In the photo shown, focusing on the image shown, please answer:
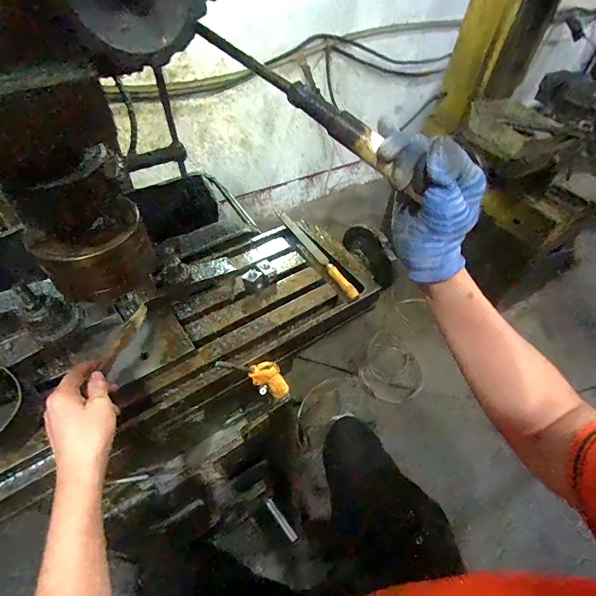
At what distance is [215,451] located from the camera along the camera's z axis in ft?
2.028

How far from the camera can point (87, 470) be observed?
0.333 m

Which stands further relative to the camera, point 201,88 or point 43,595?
point 201,88

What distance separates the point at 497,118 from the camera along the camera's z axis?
103.0 centimetres

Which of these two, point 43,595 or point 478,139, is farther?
point 478,139

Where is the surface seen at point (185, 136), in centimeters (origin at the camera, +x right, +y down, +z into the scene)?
(-51.1, -73.5, 161.6)

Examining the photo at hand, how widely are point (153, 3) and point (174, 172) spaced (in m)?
1.536

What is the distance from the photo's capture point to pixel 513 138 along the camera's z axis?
102.0cm

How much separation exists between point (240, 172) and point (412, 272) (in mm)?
1730

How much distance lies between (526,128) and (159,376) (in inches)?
43.71

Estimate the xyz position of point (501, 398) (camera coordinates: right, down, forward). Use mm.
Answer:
(193, 95, 336)

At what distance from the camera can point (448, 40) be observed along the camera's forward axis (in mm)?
1747

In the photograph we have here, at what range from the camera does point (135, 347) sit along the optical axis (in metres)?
0.495

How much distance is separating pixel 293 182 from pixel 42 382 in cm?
187.6

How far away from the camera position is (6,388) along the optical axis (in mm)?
459

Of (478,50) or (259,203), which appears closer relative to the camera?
(478,50)

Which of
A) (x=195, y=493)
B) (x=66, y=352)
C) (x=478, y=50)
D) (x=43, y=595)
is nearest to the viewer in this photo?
(x=43, y=595)

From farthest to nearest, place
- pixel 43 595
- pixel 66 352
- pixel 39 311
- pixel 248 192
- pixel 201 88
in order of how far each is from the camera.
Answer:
1. pixel 248 192
2. pixel 201 88
3. pixel 66 352
4. pixel 39 311
5. pixel 43 595

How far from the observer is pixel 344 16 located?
163.2cm

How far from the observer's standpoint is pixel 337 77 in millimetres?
1808

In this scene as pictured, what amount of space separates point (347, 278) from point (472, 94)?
1.159m

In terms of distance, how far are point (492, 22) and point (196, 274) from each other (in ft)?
4.414

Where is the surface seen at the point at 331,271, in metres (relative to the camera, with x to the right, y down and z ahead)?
(0.061, -0.049, 0.644)
